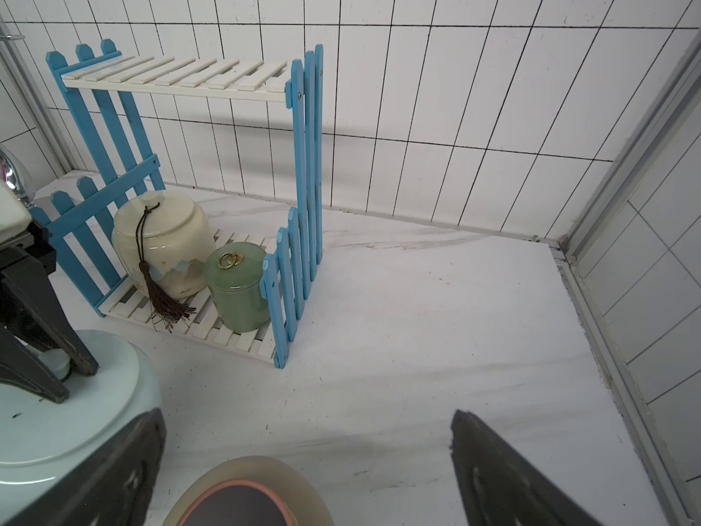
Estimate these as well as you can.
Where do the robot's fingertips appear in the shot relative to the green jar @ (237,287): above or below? Below
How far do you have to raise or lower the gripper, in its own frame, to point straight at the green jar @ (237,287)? Down by 9.5 cm
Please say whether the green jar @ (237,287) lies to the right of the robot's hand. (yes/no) No
